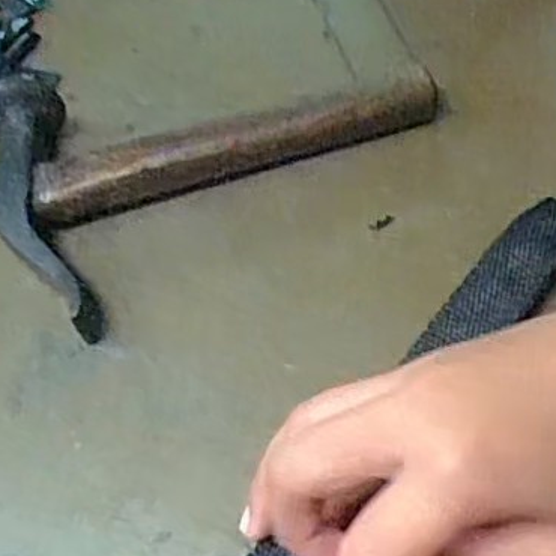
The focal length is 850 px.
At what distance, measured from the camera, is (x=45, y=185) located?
1.149 feet

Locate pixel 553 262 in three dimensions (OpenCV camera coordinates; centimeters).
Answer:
(10.0, -0.6, 30.4)

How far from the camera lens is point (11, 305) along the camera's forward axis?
0.344 metres

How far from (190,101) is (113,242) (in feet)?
0.280

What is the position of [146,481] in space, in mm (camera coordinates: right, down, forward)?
(-46, 71, 296)

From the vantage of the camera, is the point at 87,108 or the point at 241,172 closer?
the point at 241,172

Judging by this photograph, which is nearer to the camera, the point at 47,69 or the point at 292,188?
the point at 292,188

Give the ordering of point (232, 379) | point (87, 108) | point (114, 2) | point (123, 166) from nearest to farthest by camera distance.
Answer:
point (232, 379), point (123, 166), point (87, 108), point (114, 2)

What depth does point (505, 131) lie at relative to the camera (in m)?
0.366

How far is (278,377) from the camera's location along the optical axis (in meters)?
0.306

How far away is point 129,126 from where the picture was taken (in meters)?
0.398

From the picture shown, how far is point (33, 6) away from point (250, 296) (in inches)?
8.52

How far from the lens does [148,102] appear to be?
1.333ft

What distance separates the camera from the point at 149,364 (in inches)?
12.66

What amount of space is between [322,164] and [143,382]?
0.383 feet

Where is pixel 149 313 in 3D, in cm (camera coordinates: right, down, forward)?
(-5.0, 1.4, 33.4)

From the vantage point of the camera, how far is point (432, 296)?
0.317 meters

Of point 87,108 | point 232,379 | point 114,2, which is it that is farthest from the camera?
point 114,2

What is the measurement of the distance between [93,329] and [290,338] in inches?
3.02

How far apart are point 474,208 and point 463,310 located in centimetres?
6.0

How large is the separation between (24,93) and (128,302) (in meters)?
0.107

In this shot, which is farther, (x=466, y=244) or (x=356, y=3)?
(x=356, y=3)

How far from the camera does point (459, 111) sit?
0.367 metres
